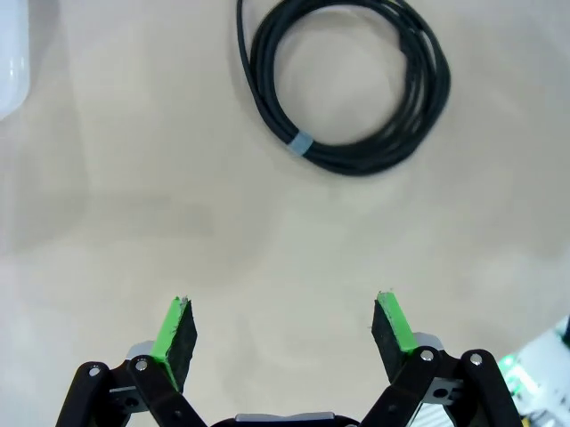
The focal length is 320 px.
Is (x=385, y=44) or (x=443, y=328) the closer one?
(x=385, y=44)

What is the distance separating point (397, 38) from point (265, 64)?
0.347 feet

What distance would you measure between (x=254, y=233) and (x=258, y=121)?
0.08m

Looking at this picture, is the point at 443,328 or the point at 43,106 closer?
the point at 43,106

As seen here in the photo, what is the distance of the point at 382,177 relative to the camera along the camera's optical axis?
0.23 metres

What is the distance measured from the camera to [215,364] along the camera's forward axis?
0.25 metres

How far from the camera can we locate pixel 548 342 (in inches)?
18.35

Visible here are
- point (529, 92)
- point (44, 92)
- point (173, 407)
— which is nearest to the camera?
point (173, 407)

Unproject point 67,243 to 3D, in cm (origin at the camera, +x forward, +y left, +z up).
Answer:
(21.0, 16.8, -1.8)

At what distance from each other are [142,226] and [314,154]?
131 millimetres

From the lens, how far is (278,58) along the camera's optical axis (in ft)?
0.66

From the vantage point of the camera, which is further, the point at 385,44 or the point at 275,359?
the point at 275,359

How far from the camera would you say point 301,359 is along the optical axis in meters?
0.26

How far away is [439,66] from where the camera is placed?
0.20 metres

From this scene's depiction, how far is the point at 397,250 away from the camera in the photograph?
0.25 m

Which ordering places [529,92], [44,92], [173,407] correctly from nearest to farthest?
[173,407], [44,92], [529,92]

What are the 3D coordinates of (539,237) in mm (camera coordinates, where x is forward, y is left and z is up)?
(271, -275, -19)

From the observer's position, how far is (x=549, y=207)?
265mm

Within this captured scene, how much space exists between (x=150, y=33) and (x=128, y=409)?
222mm

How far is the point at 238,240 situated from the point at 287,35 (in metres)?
0.15

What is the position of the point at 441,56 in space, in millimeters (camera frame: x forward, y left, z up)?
(202, -119, 123)

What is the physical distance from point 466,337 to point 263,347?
21.1 cm

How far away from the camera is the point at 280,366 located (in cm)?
25.9
